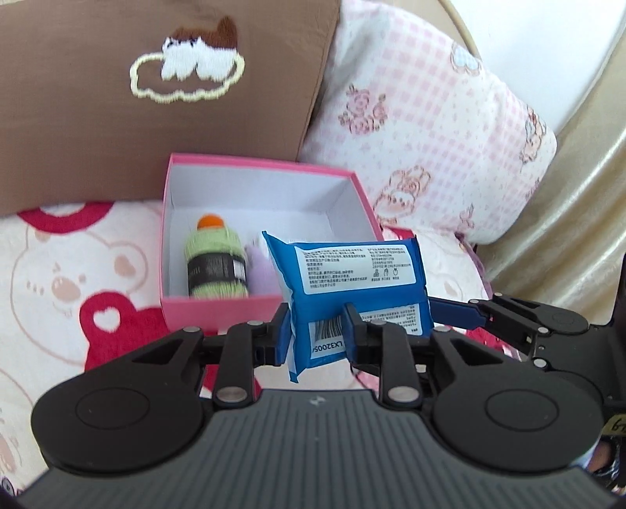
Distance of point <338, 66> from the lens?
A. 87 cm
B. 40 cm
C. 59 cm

B.

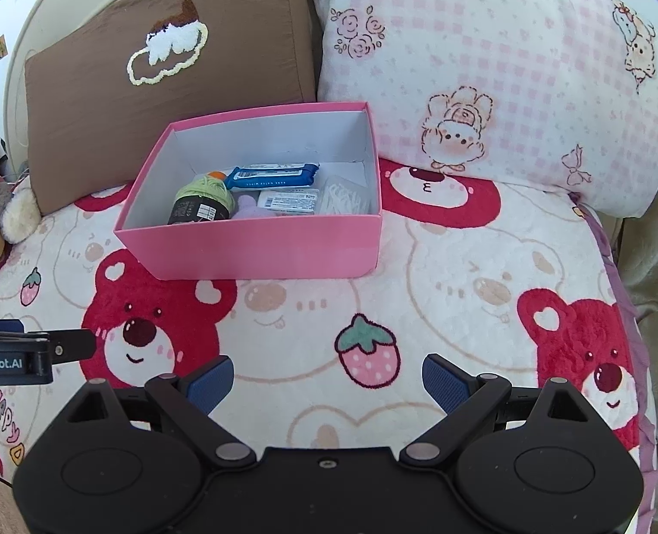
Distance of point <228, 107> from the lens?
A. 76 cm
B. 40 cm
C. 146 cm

B.

